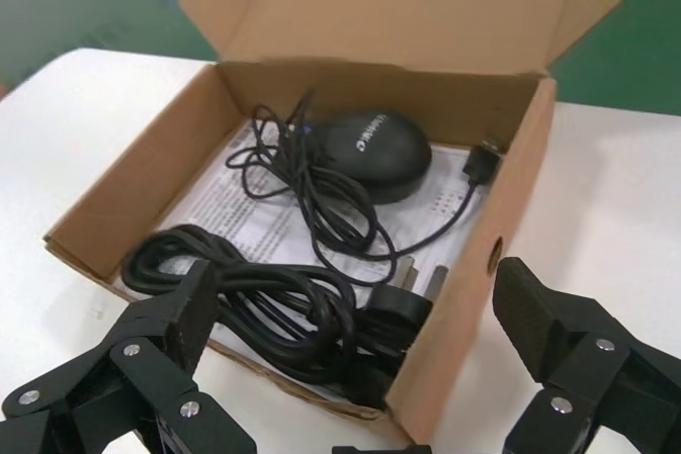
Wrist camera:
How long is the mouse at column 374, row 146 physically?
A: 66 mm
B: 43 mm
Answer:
A
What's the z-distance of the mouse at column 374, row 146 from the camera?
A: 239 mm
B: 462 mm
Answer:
A
